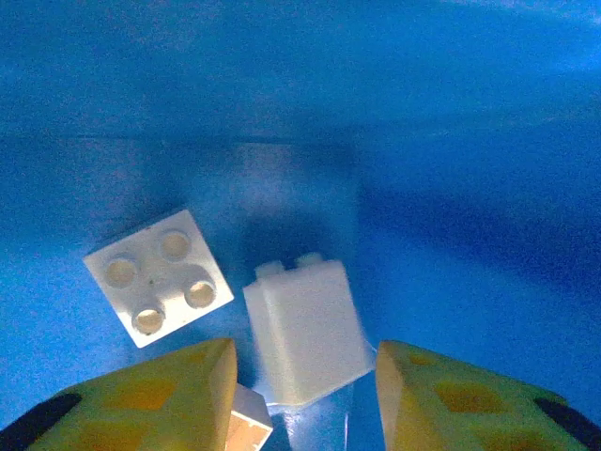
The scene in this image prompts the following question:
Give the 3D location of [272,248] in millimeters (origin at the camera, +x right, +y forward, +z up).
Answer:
(-10, 133, -9)

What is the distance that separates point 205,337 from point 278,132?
0.252ft

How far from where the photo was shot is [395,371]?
75 mm

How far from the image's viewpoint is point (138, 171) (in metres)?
0.115

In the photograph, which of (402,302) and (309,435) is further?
(309,435)

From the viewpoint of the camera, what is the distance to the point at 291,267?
5.35 inches

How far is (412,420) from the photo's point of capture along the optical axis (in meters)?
0.065

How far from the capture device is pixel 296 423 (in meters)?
0.148

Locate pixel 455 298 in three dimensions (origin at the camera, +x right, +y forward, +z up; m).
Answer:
(0.041, 0.095, -0.019)

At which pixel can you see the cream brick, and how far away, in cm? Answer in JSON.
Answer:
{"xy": [305, 329], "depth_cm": 10.9}

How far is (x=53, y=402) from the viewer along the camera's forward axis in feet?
0.200

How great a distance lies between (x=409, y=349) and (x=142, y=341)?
0.075 meters

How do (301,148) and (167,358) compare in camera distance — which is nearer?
(167,358)

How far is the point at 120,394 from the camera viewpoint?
6.6 centimetres

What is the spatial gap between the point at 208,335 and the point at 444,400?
87 mm

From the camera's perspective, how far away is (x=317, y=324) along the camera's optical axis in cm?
11.0

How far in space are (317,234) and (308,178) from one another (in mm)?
21
